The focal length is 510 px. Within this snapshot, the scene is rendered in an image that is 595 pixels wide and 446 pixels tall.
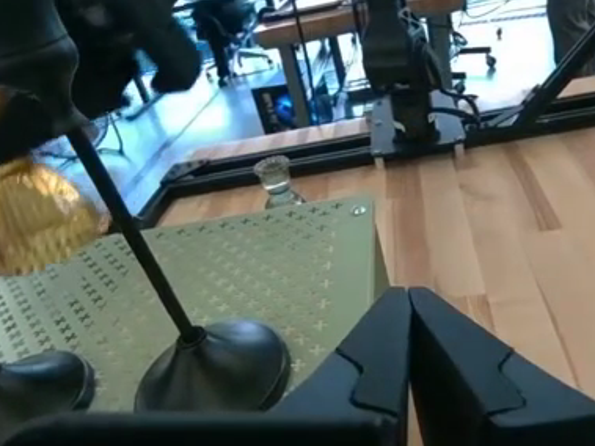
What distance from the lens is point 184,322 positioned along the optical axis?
21.7 centimetres

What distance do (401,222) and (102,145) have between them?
143.42 inches

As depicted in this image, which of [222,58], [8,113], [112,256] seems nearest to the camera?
[8,113]

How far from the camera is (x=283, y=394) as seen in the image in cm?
22.5

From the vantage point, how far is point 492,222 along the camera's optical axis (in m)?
0.519

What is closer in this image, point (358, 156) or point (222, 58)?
point (358, 156)

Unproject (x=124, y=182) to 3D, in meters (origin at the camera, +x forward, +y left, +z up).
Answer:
(3.190, 1.017, 0.239)

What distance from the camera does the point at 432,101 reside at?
69.6 cm

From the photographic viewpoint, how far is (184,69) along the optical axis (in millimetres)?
275

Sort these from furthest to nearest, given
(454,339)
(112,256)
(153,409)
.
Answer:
(112,256)
(153,409)
(454,339)

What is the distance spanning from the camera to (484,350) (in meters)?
0.071

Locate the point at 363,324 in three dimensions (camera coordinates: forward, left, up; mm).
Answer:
(84, -11, -17)

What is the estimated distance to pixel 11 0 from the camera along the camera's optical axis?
15.2cm

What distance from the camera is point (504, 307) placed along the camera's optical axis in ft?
1.358

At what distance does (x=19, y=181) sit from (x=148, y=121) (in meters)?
3.977

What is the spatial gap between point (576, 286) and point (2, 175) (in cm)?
41.9

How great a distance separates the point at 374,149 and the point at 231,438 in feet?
2.244

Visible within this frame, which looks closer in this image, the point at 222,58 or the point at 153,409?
the point at 153,409

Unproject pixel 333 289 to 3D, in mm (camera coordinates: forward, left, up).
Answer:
(277, -20, -36)

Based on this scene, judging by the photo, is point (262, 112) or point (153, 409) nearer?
point (153, 409)

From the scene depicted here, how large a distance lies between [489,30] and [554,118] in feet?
11.502

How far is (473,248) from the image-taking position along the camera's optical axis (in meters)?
0.490

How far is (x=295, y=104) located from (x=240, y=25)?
2.300 m
